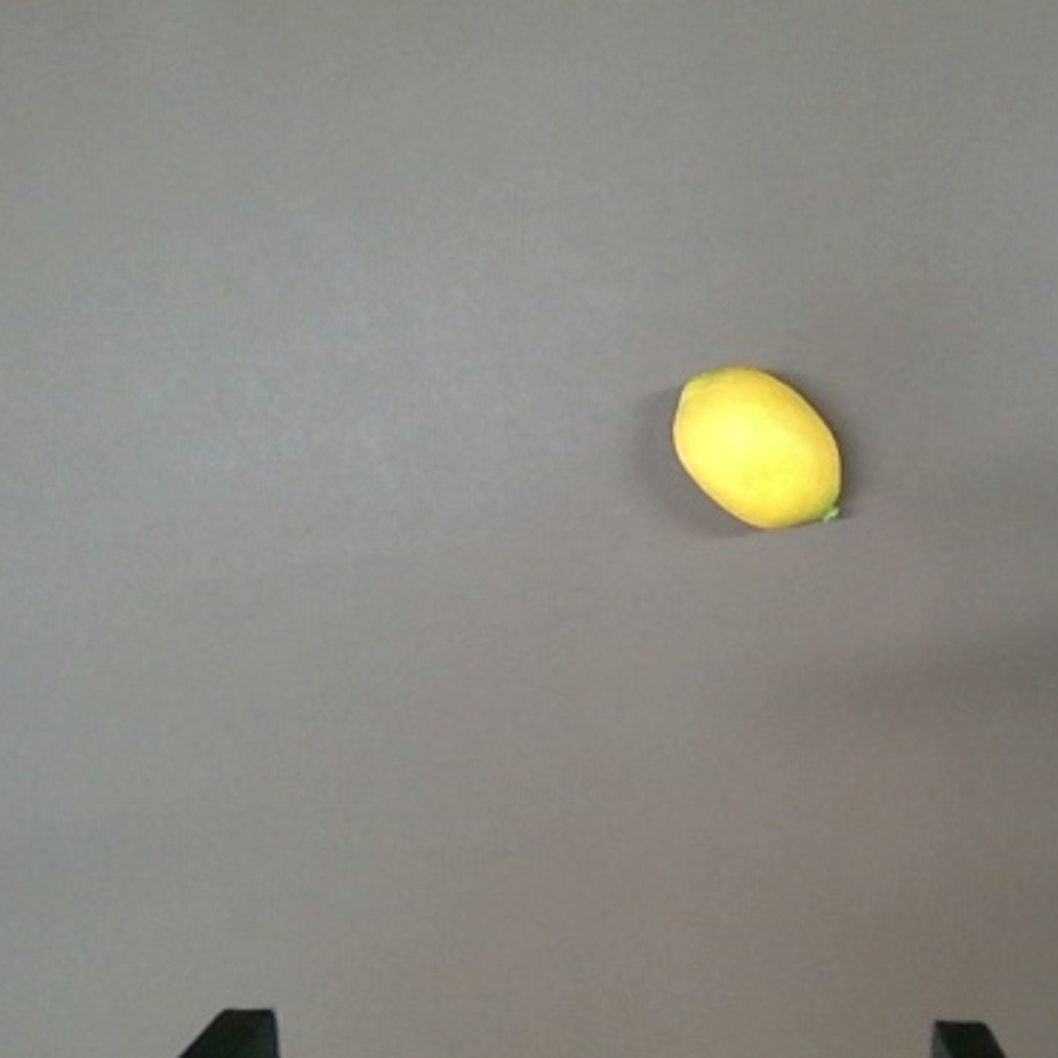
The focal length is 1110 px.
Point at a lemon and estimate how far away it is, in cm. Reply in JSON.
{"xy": [754, 443], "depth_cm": 50.2}
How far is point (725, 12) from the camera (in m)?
0.514
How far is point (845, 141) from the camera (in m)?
0.523
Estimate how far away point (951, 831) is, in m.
0.589
